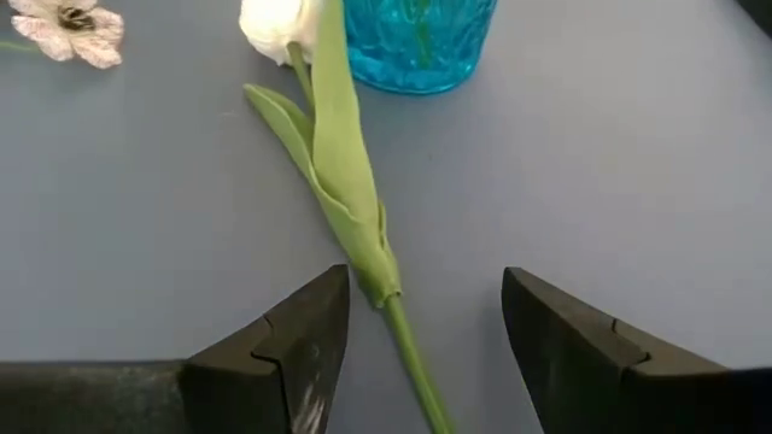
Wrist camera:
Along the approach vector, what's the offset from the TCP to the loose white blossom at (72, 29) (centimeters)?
5.7
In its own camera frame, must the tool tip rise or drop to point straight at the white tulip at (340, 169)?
up
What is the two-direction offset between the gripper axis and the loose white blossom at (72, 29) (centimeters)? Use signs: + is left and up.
(12.5, 7.1)
